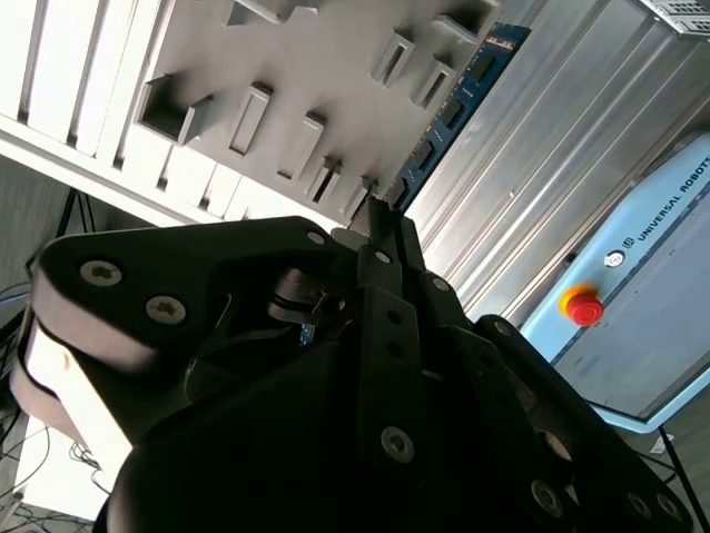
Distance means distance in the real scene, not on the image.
The spot at pixel (331, 247) and the spot at pixel (605, 171) sit about 354 mm from each other.
When the spot at pixel (605, 171) and the spot at pixel (331, 247) are compared by camera distance, the farther is the spot at pixel (605, 171).
The spot at pixel (337, 166) and the spot at pixel (40, 235) are 1373 mm apart.
